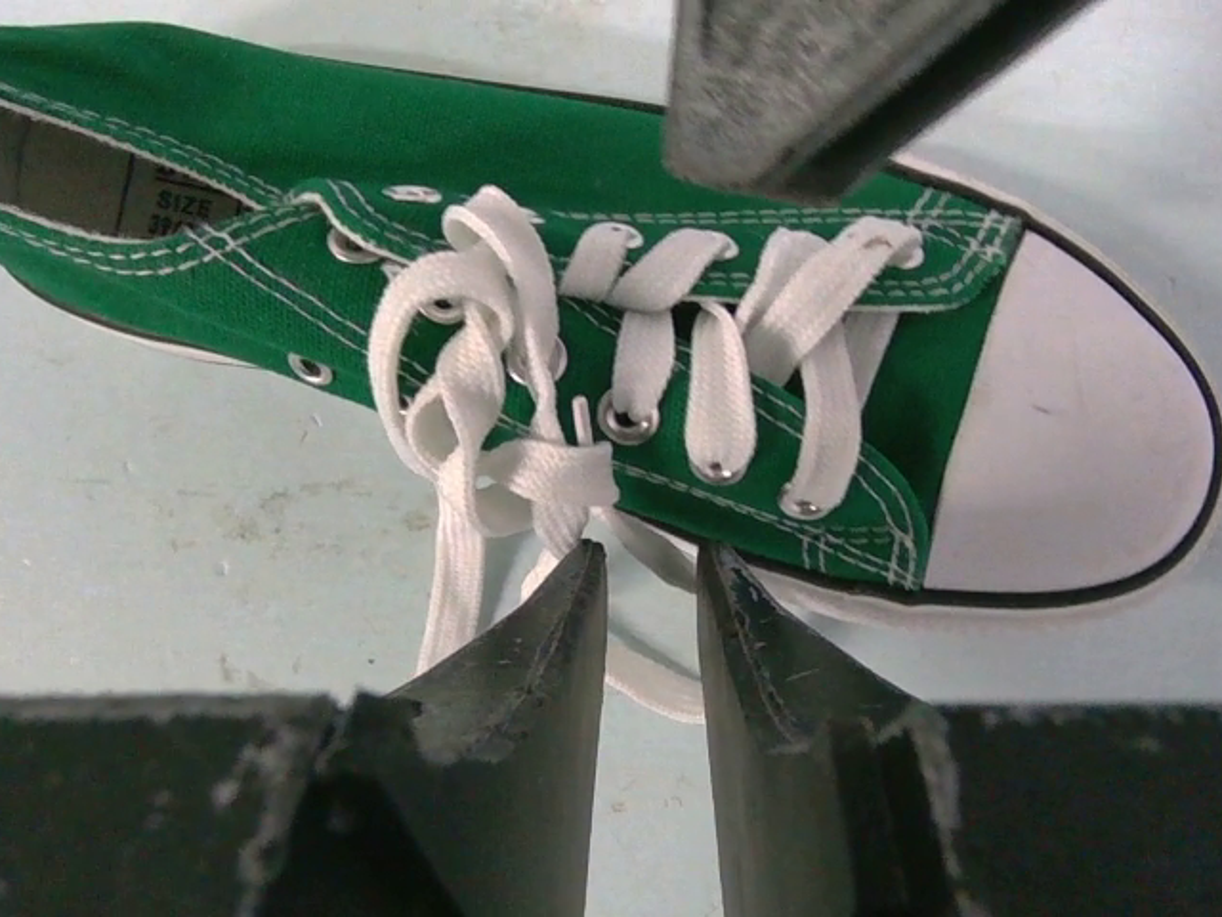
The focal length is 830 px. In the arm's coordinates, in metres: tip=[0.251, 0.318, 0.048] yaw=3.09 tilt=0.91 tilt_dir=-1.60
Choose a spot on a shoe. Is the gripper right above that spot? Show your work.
Shoe: pixel (865, 390)
Spot straight below the gripper: (652, 547)
Error right in the picture ≈ 0.039 m
Error up in the picture ≈ 0.030 m
Picture right, in the arm's axes = (cos(yaw), sin(yaw)) = (cos(3.09), sin(3.09)) = (-0.999, 0.052)
Picture up, in the arm's axes = (-sin(yaw), cos(yaw)) = (-0.052, -0.999)
Move = error right · picture right + error up · picture up = 0.039 · (-0.999, 0.052) + 0.030 · (-0.052, -0.999) = (-0.041, -0.028) m
New position = tip + move = (0.251, 0.318) + (-0.041, -0.028) = (0.210, 0.290) m
Length of the move = √((-0.041)² + (-0.028)²) = 0.050 m
Lined up (within 0.02 m)? 0.050 ≥ 0.02, so no
